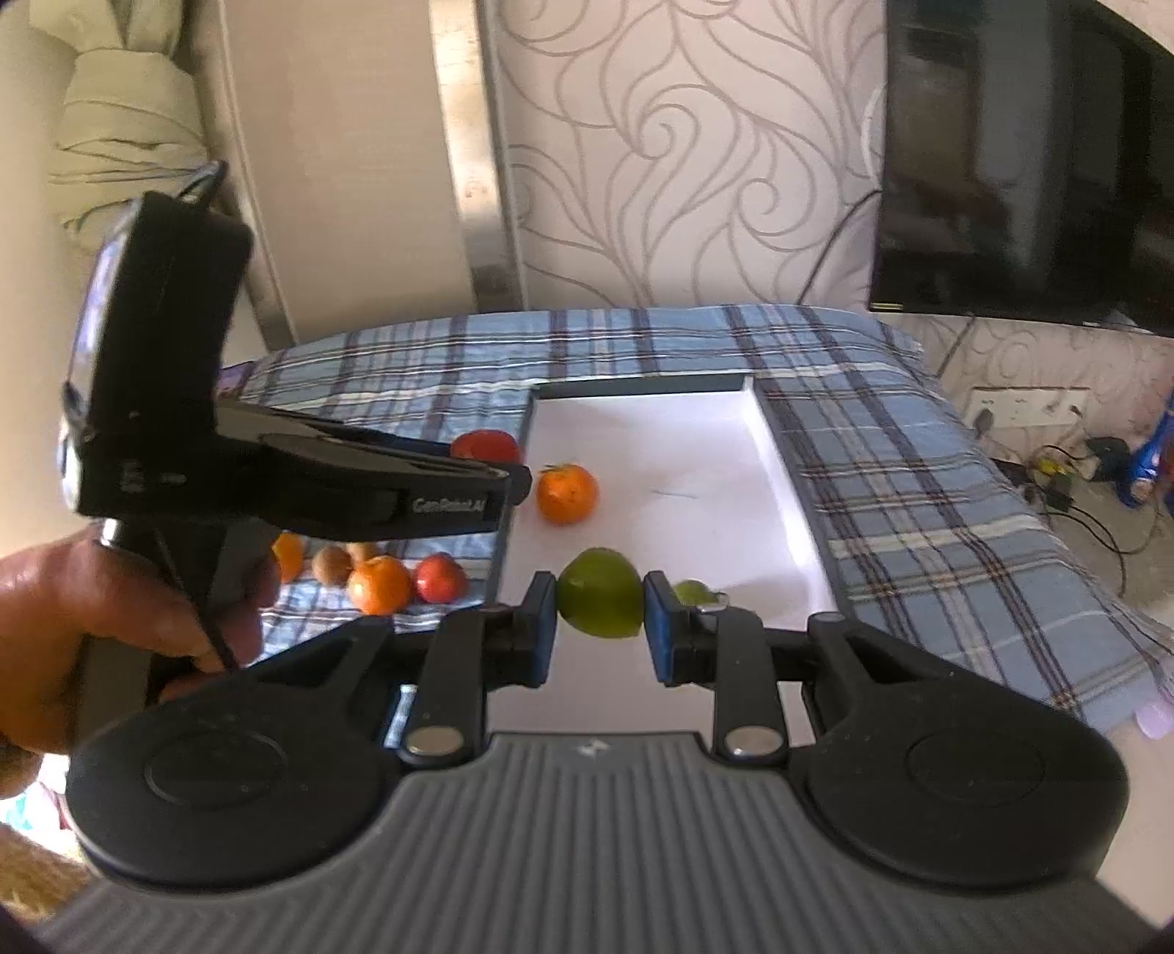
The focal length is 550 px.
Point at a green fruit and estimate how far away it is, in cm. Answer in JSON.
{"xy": [601, 591], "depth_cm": 13.4}
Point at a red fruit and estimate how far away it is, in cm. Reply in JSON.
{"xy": [442, 581], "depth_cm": 29.2}
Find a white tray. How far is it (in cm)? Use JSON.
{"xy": [698, 498], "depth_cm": 35.3}
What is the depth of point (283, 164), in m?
0.530
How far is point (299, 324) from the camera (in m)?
0.670
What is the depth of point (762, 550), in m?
0.311
